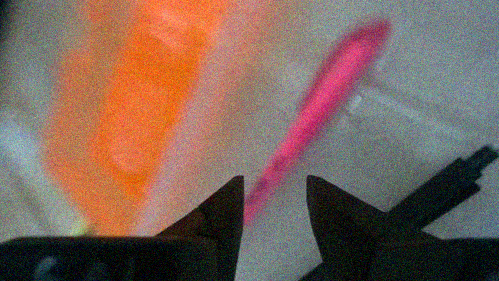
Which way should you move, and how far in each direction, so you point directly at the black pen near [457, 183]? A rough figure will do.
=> I'd say 7 cm to the right and 1 cm up.
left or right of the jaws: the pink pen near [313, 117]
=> Right, I think.
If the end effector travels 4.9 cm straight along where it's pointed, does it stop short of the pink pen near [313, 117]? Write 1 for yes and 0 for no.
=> 0
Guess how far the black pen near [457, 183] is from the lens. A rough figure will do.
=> I'd say 10 cm.
